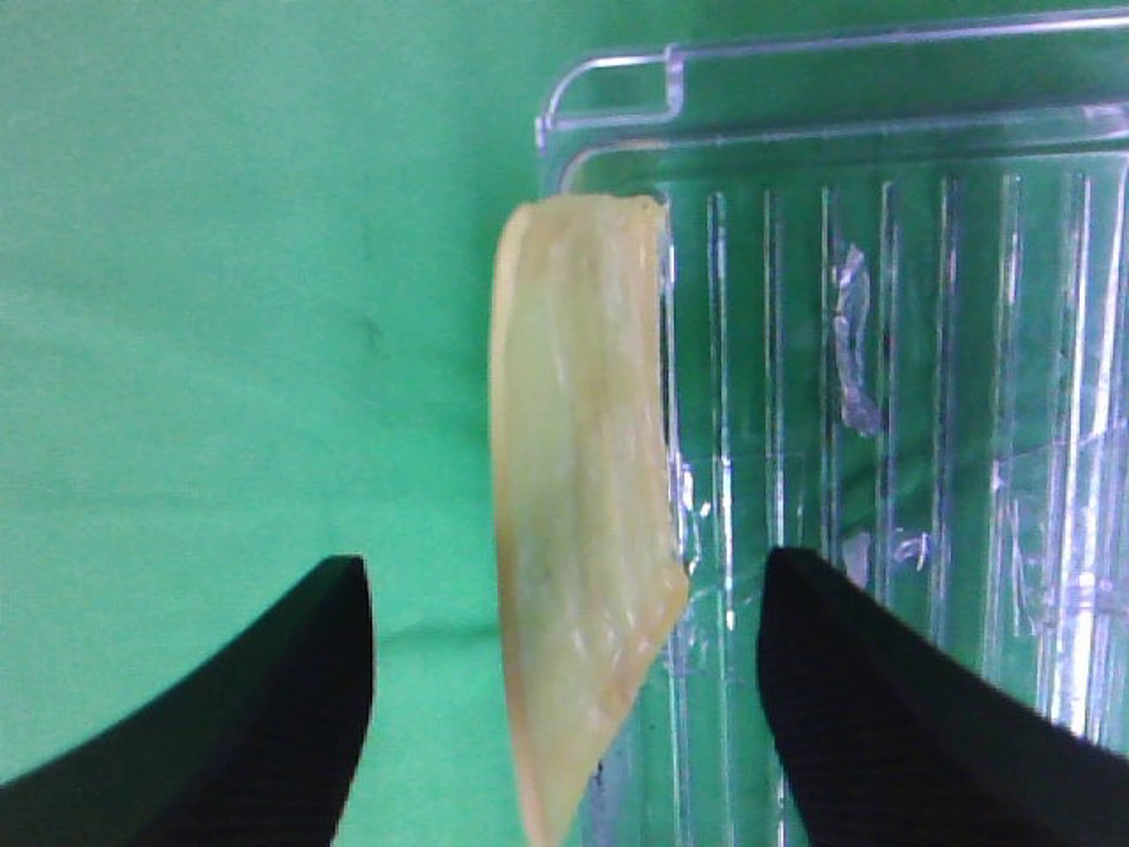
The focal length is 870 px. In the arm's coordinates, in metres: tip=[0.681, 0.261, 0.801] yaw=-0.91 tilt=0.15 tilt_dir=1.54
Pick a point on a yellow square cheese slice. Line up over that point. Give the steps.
Yellow square cheese slice: at (583, 443)
Spot straight below the gripper: (563, 595)
Error right in the picture ≈ 0.001 m
Error up in the picture ≈ 0.017 m
Picture right, in the arm's axes = (cos(yaw), sin(yaw)) = (cos(-0.91), sin(-0.91)) = (0.614, -0.790)
Picture up, in the arm's axes = (-sin(yaw), cos(yaw)) = (0.790, 0.614)
Move = error right × picture right + error up × picture up = 0.001 × (0.614, -0.790) + 0.017 × (0.790, 0.614) = (0.014, 0.010) m
Target = tip + move = (0.681, 0.261) + (0.014, 0.010) = (0.695, 0.271) m
Length of the move = √(0.014² + 0.010²) = 0.017 m
Lined up before moving (within 0.02 m)? 0.017 < 0.02, so yes
